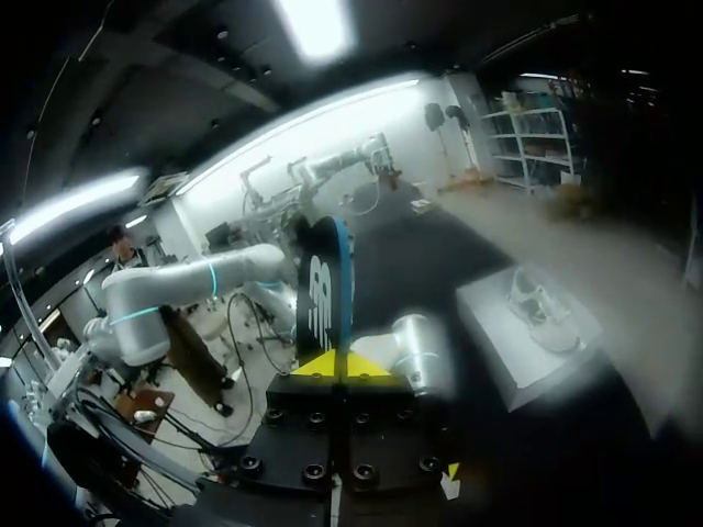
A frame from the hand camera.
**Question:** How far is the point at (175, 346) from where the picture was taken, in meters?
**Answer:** Somewhere near 1.44 m.

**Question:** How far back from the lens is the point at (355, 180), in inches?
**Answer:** Estimated at 160 in.

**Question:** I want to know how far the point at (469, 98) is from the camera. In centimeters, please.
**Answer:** Roughly 320 cm from the viewpoint.

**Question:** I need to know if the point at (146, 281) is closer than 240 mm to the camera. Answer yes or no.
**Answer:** no

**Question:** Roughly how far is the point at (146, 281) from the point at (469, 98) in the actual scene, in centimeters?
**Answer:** Looks like 528 cm.

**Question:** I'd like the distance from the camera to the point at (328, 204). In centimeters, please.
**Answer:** About 418 cm from the camera.

